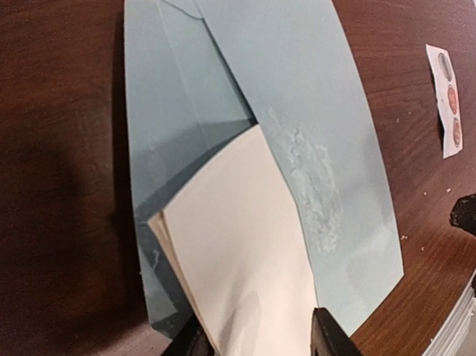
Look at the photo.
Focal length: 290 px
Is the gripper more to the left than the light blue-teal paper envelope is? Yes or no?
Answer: no
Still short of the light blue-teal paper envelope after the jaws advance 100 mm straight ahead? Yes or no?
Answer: no
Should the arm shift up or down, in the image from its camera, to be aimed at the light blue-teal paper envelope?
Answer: up
